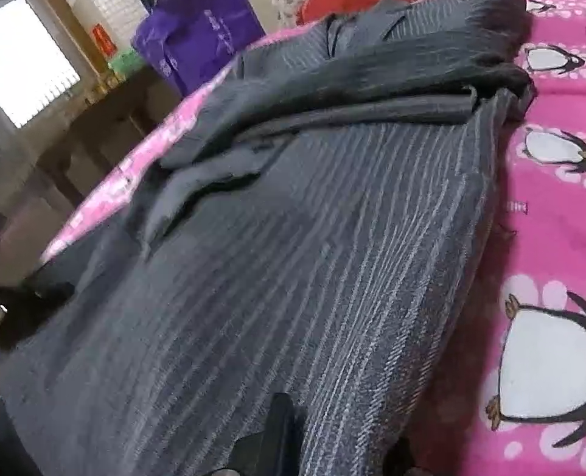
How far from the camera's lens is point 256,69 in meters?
0.520

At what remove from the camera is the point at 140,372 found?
0.152m

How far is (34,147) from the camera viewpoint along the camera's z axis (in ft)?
6.875

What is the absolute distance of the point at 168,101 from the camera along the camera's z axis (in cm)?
244.3

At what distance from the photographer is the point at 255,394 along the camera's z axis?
127mm

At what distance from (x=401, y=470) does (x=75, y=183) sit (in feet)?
8.928

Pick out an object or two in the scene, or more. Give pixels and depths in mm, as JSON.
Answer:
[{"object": "purple bag", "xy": [200, 26], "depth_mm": 836}]

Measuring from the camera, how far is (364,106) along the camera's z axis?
269 millimetres

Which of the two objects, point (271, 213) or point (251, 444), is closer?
point (251, 444)

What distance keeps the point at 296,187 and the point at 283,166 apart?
0.039 metres

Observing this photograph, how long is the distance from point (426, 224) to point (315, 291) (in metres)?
0.054

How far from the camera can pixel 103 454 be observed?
0.449 feet

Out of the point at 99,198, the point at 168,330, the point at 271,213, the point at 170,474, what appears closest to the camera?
the point at 170,474

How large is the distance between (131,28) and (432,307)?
2.713 meters

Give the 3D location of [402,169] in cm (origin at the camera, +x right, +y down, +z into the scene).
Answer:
(6.0, -3.9, 20.0)

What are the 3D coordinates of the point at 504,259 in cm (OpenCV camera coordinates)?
(8.3, 0.6, 13.2)

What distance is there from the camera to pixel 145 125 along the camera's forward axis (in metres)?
2.648

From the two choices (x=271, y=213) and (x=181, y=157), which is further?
(x=181, y=157)
